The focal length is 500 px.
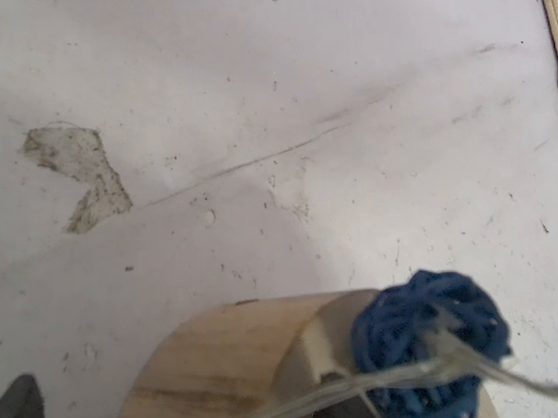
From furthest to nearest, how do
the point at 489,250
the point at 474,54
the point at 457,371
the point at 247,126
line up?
1. the point at 474,54
2. the point at 489,250
3. the point at 247,126
4. the point at 457,371

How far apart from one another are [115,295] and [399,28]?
0.736ft

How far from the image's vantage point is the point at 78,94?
0.447ft

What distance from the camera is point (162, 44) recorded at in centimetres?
16.2

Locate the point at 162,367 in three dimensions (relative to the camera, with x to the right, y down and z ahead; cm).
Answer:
(-3.0, 3.6, 13.0)

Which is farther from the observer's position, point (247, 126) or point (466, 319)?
point (247, 126)

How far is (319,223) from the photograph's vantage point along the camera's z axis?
0.656 feet

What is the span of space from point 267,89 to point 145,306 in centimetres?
9.5

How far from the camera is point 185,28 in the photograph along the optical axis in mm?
172

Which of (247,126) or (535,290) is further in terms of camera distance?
(535,290)

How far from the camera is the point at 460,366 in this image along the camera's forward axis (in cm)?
10.0

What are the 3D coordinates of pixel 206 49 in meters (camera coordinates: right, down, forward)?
(-0.027, -0.055, 0.177)

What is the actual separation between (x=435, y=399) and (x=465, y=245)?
187 mm

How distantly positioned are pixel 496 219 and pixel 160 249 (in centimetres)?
22.2

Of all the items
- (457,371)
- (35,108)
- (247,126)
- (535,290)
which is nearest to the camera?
(457,371)

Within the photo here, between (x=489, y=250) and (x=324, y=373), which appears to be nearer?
(x=324, y=373)

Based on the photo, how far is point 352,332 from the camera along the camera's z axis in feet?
0.367

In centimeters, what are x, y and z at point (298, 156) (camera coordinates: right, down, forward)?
(0.7, -2.0, 20.1)

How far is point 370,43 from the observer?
10.29 inches

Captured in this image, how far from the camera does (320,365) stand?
0.107m

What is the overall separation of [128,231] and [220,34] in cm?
8.4

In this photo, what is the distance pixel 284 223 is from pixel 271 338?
7.9 cm

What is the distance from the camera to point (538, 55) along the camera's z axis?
0.448m
